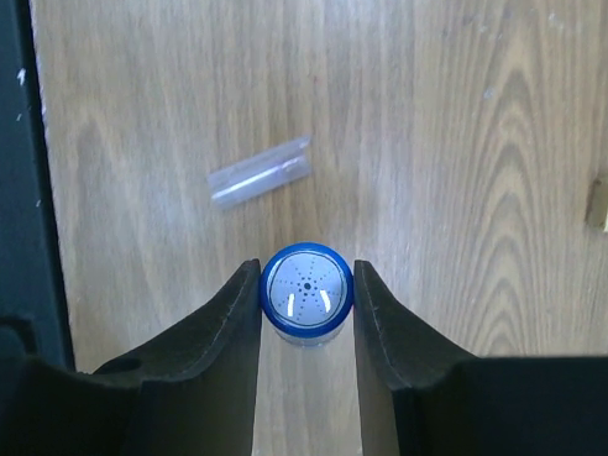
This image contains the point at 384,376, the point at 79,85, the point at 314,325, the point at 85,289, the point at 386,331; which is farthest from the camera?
the point at 85,289

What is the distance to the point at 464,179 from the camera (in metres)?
0.201

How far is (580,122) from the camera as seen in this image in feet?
0.650

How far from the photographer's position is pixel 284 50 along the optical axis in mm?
184

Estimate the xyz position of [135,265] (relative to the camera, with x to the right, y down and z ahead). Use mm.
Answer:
(-69, 15, 202)

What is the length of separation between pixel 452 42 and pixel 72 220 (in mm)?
167

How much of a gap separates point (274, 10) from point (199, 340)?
13.7cm

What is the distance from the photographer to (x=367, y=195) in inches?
7.90

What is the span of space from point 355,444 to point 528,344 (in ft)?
0.307

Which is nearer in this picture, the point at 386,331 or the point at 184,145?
the point at 386,331

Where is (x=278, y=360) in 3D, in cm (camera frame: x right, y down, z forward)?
(-1.1, 5.8, 21.7)

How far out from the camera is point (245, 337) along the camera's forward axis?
102mm

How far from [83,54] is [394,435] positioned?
0.180 metres

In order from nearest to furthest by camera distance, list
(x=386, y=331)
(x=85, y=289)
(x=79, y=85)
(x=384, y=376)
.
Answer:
1. (x=384, y=376)
2. (x=386, y=331)
3. (x=79, y=85)
4. (x=85, y=289)

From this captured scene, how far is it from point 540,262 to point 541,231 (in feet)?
0.047

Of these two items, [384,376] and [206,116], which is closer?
[384,376]

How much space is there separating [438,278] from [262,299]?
0.358ft

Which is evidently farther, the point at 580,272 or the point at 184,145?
the point at 580,272

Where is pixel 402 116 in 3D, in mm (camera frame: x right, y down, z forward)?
(40, -45, 193)

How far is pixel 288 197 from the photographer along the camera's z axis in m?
0.199

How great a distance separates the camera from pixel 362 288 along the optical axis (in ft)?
0.388

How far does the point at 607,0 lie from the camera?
18.6cm

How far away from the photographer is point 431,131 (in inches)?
7.70
